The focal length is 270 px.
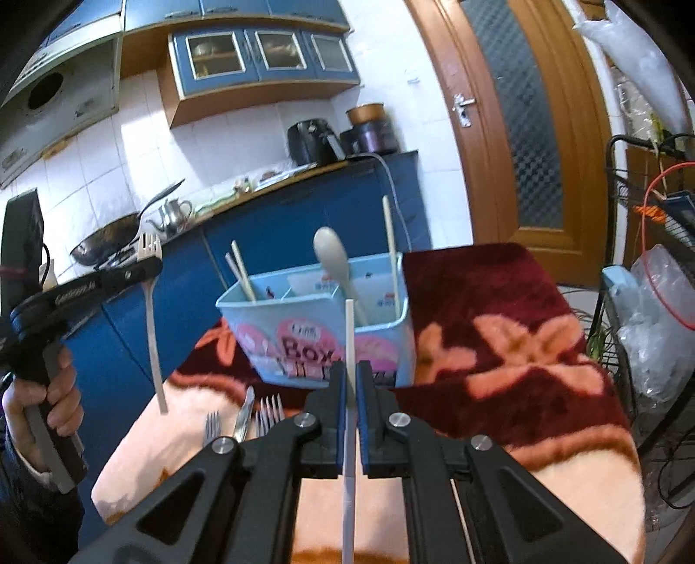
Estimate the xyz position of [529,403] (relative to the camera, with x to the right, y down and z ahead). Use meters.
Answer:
(0.150, 0.085, 0.172)

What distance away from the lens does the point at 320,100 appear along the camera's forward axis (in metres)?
1.390

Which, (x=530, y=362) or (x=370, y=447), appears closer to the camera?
(x=370, y=447)

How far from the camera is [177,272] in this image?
65.8cm

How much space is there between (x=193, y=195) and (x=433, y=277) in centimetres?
117.4

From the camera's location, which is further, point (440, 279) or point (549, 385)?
point (440, 279)

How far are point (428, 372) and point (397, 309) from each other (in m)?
0.082

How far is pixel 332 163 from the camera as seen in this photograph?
3.826 feet

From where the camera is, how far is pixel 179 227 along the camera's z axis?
0.951 meters

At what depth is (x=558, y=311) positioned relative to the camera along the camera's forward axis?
0.801ft

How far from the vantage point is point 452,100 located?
3.136 feet

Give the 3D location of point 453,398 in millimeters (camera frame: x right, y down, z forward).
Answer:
(92, 85, 208)

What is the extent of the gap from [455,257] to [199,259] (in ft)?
2.254

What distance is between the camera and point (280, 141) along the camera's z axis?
1288 millimetres

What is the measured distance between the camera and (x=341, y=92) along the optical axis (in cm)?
135.6

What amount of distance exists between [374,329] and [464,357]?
11.8cm

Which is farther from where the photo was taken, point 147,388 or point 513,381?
point 147,388
